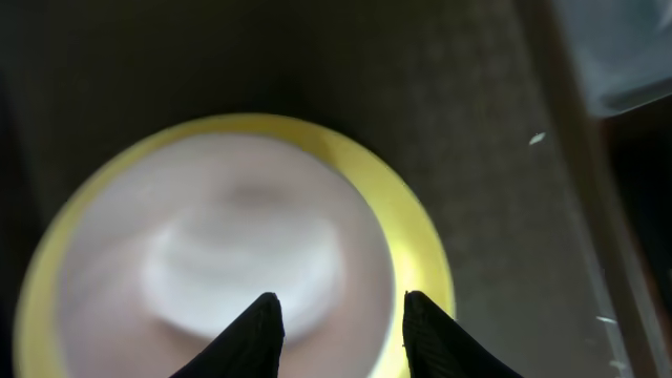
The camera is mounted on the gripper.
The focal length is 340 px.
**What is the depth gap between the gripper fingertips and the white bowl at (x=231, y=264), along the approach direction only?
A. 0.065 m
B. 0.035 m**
A

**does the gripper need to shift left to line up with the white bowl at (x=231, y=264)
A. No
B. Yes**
B

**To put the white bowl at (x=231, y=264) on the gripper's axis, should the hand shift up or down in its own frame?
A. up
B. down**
B

